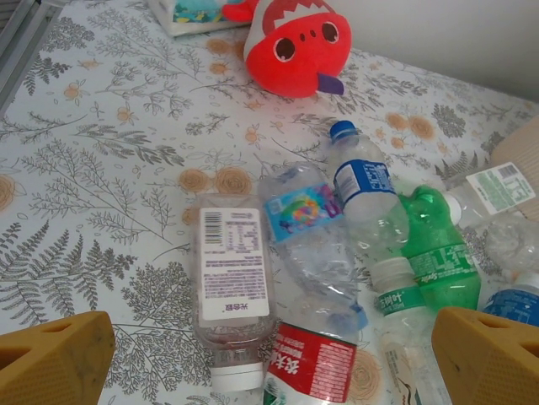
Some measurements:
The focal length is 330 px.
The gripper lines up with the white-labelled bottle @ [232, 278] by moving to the left.
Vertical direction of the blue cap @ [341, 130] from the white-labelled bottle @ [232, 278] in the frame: up
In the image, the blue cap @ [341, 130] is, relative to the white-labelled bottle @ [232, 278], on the right.
